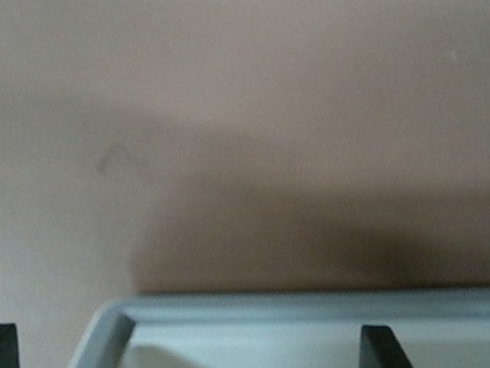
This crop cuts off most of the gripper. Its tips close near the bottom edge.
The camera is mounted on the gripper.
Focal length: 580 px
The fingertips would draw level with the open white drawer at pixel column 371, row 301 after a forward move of 4.3 inches.
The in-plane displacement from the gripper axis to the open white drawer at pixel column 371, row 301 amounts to 3.1 inches right and 1.0 inches down.
